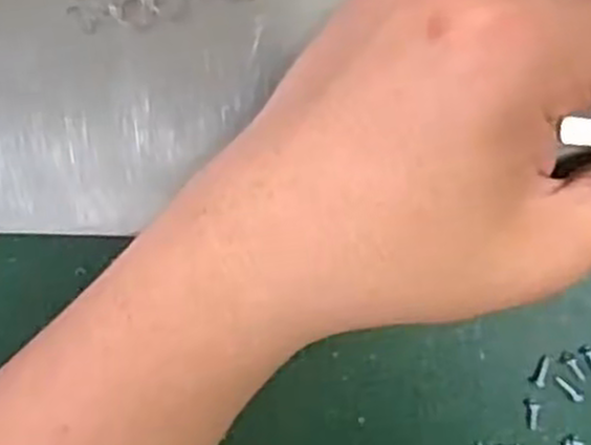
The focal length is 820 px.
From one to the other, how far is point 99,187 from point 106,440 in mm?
78

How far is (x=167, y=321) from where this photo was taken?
0.666ft

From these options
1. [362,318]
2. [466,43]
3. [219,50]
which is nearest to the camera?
[466,43]

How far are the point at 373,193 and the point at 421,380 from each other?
0.378ft

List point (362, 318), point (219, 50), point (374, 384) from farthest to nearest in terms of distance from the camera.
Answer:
point (374, 384)
point (219, 50)
point (362, 318)

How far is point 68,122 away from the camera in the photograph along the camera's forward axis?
24.4cm

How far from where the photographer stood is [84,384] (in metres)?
0.212

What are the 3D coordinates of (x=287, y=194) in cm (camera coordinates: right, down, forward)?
(-0.2, -0.7, 19.3)

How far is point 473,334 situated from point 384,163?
0.379ft

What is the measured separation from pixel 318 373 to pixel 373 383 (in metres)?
0.019

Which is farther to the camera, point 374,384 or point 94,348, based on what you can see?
point 374,384

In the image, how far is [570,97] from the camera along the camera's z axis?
0.558 ft

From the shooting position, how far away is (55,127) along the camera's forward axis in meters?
0.245

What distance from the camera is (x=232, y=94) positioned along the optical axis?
0.796 feet

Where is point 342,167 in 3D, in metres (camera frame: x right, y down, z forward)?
(0.010, -0.013, 0.186)

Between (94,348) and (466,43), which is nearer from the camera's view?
(466,43)

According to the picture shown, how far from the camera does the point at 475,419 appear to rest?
11.11 inches

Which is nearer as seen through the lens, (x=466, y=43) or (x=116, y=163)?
(x=466, y=43)

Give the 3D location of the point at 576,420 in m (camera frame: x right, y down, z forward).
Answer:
(0.090, 0.062, 0.282)

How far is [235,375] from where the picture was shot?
0.203 metres

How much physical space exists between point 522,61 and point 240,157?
7.9 centimetres

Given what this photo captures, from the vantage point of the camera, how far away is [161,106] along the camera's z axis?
0.243m
